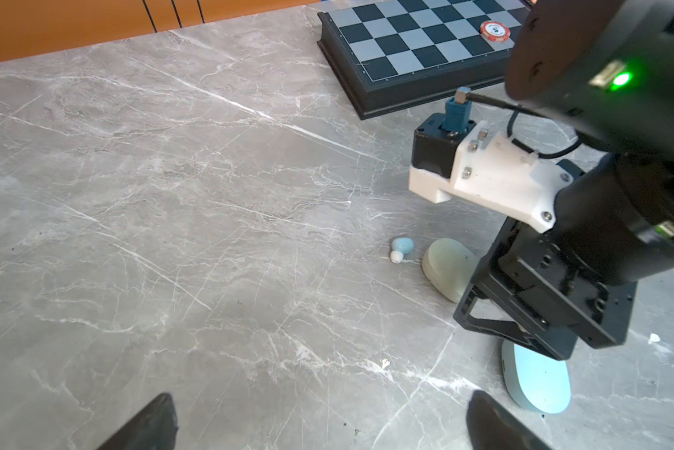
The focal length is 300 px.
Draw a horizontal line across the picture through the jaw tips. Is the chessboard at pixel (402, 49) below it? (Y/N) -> N
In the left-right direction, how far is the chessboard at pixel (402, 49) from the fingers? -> right by 108 mm
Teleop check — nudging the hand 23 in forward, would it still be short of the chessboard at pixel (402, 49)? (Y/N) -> N
